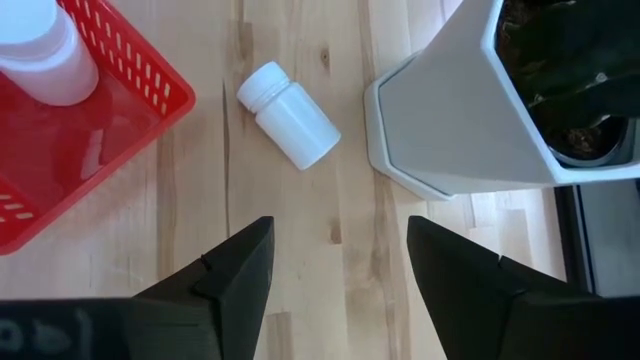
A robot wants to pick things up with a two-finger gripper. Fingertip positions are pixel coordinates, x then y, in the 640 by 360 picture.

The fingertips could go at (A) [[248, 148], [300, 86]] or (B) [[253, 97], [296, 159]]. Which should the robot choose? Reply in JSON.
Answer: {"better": "A", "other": "too_narrow"}

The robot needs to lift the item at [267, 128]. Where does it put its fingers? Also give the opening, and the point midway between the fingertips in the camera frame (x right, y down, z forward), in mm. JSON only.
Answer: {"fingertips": [[257, 67], [302, 182]], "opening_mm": 90, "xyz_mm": [-28, -39, 239]}

